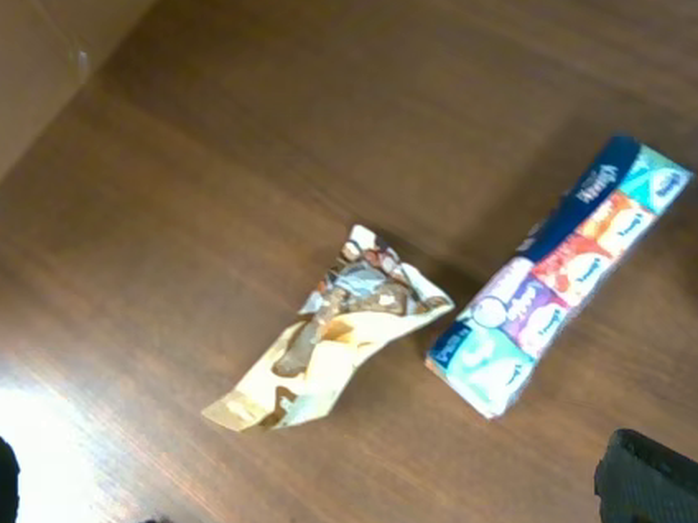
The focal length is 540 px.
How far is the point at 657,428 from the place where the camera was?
17.54 inches

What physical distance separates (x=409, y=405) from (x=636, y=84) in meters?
0.401

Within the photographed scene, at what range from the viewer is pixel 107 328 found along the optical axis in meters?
0.505

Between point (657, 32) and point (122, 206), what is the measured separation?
592 mm

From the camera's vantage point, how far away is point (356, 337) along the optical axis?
0.447 meters

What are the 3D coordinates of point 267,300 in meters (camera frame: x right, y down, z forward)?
(-0.078, 0.037, 0.505)

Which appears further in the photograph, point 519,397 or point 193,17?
point 193,17

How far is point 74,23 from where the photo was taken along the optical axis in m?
0.560

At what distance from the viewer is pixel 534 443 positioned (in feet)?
1.469

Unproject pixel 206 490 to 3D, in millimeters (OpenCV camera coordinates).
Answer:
(-123, 198, 451)

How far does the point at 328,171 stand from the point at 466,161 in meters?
0.139

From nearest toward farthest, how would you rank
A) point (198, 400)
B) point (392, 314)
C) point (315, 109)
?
point (392, 314) < point (198, 400) < point (315, 109)

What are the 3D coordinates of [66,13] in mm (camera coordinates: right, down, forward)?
(-293, -256, 547)

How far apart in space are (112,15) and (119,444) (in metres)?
0.464

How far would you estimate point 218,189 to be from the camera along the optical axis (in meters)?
0.548

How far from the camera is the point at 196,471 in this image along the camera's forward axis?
1.498 feet

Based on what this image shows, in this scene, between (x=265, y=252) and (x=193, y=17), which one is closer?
(x=265, y=252)

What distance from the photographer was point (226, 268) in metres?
0.518

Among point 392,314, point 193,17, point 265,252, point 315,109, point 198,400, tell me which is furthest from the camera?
point 193,17

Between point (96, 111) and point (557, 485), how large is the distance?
59.6cm

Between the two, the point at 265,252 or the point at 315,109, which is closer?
the point at 265,252

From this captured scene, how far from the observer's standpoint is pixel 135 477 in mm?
457

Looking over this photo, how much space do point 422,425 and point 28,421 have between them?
0.361 metres
